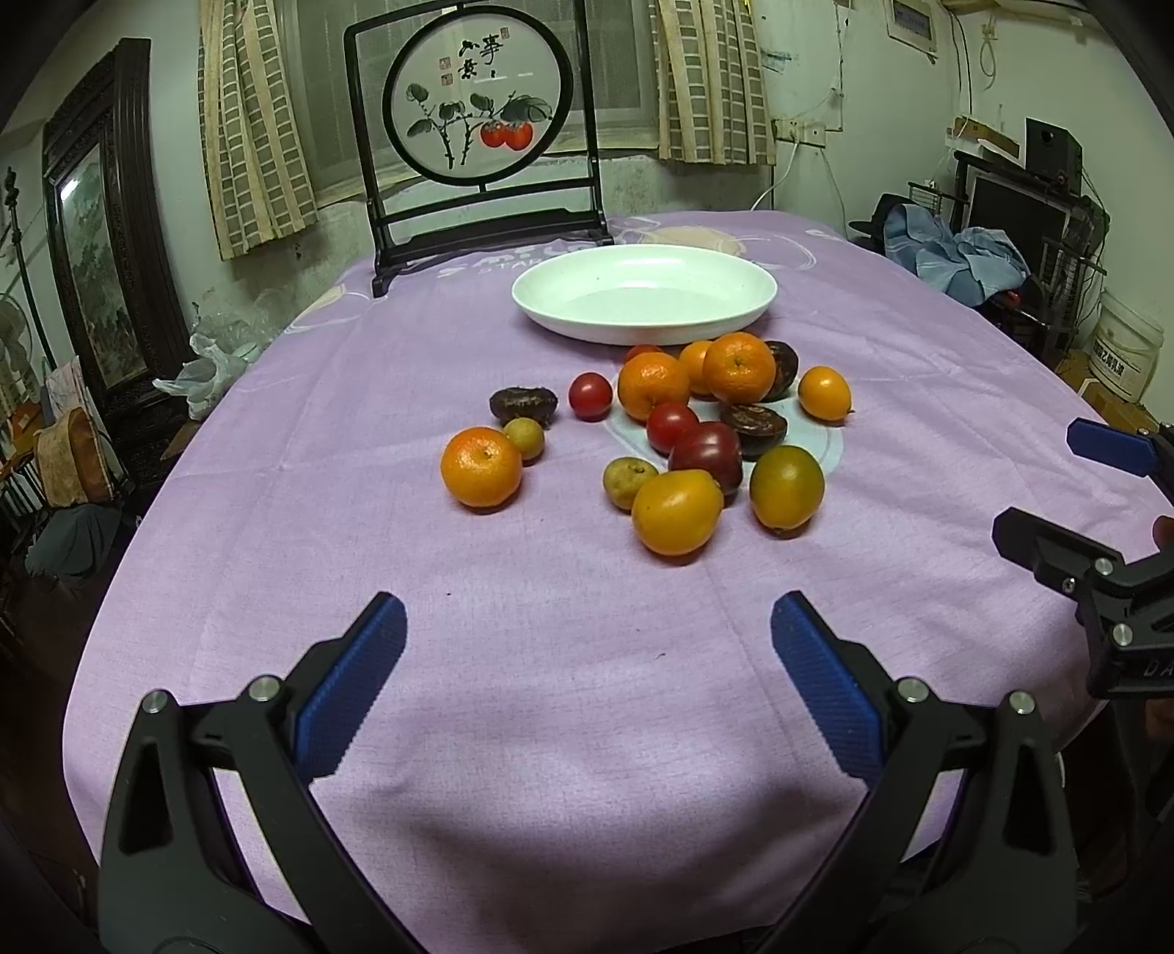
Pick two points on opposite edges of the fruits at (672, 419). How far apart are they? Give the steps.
Real size ≈ 2.9 cm
Edges: (650, 443), (686, 405)
Size in the image = √((686 - 650)² + (443 - 405)²) = 52 px
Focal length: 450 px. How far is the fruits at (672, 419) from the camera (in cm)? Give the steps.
Depth = focal length × real size / size in the image = 450 × 2.9 / 52 = 25.1 cm
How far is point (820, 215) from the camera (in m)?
1.188
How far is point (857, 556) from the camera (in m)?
0.186
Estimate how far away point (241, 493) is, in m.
0.255
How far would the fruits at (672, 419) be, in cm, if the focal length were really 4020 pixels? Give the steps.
Depth = focal length × real size / size in the image = 4020 × 2.9 / 52 = 224.2 cm
